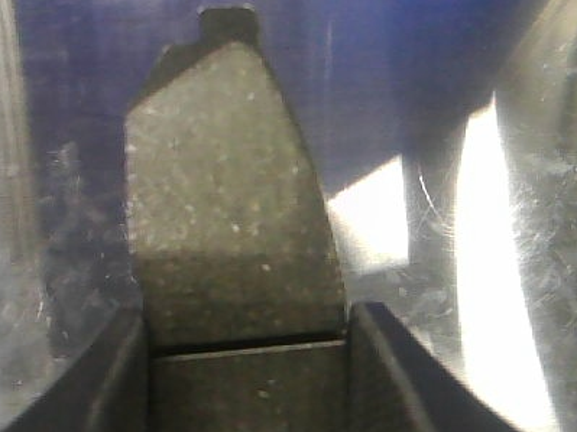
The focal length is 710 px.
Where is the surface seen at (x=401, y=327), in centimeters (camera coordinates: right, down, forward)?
(1.8, 1.8, 11.5)

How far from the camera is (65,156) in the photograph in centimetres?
31.8

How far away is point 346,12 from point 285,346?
1.034ft

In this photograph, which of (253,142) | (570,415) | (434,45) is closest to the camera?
(253,142)

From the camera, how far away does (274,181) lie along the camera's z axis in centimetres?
12.2

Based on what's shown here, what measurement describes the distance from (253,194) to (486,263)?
242 millimetres

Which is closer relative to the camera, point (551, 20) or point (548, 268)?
point (548, 268)

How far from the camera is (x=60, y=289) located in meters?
0.29

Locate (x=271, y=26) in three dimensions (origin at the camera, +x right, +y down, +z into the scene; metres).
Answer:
(-0.009, -0.104, 0.386)

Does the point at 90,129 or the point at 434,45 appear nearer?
the point at 90,129

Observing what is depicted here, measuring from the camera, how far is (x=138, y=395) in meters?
0.11

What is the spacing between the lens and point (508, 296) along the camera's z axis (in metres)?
0.34

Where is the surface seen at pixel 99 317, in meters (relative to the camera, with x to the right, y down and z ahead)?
(-0.074, 0.040, 0.280)

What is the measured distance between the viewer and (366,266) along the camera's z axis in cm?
32.7

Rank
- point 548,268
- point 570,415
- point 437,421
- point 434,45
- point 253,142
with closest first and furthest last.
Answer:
point 437,421, point 253,142, point 570,415, point 548,268, point 434,45

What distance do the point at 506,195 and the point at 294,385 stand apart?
0.27 meters

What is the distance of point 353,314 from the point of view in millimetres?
121

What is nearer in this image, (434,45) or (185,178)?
(185,178)

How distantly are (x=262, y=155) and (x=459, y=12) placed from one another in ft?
1.11

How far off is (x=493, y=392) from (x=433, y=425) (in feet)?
0.80

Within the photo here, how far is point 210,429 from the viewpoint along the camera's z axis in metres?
0.12

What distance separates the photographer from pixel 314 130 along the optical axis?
35.7cm
